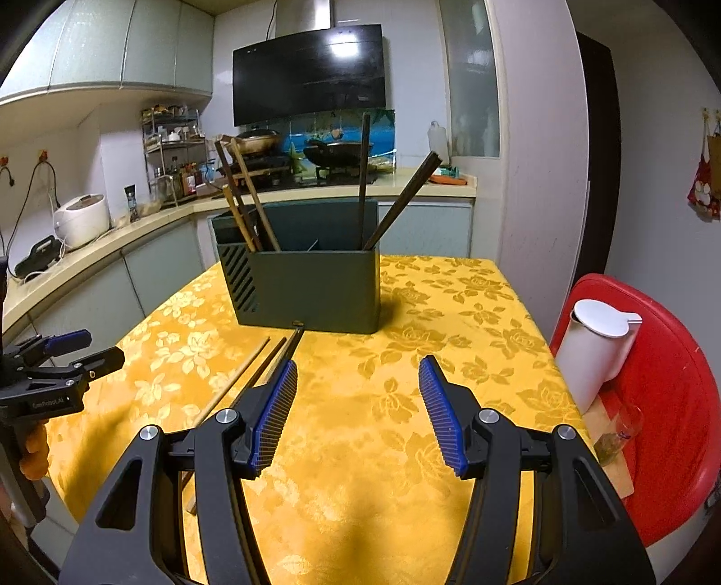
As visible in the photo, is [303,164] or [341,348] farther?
[303,164]

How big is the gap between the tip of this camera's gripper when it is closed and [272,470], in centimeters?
14.3

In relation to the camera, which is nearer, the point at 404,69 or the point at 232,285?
the point at 232,285

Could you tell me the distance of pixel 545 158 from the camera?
0.578 meters

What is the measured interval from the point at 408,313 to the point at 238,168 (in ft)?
3.616

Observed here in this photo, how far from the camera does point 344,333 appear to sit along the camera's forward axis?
360 mm

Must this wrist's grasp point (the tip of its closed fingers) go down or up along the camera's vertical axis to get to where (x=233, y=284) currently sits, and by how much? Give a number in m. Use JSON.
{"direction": "up", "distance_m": 0.052}

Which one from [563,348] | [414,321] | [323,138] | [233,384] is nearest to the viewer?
[233,384]

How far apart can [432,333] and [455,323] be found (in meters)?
0.042

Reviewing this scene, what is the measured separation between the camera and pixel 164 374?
0.285 meters

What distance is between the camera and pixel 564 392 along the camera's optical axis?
22.8cm

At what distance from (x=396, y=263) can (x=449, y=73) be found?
49.70 inches

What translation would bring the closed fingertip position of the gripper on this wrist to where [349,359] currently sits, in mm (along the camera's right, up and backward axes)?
(-11, -37, -184)

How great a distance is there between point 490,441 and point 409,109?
1.580 meters

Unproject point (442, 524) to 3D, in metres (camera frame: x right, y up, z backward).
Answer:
(0.060, -0.164, -0.140)

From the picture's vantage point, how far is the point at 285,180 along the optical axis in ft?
4.061

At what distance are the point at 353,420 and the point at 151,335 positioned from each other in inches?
14.31

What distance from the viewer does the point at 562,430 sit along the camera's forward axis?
0.200ft

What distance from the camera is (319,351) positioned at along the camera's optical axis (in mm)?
328

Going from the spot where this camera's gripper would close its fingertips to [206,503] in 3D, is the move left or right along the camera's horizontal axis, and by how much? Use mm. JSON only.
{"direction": "left", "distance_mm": 35}

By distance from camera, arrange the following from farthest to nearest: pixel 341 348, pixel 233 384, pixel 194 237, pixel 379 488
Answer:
pixel 194 237 > pixel 341 348 > pixel 233 384 > pixel 379 488

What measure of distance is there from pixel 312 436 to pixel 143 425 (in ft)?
0.641

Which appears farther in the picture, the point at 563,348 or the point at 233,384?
the point at 563,348

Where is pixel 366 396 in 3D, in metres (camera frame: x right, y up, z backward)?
(0.009, -0.101, -0.263)

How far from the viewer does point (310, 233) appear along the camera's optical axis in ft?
1.130

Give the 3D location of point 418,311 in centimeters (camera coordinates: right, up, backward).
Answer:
(8.8, -2.3, -39.7)

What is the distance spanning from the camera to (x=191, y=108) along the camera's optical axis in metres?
1.175
